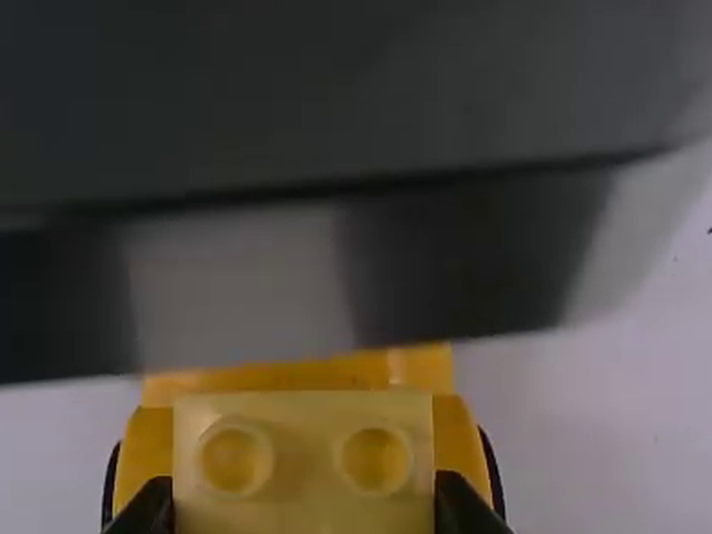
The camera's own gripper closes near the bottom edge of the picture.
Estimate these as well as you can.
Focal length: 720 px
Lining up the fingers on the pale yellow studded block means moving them 0.1 cm left and 0.7 cm up.
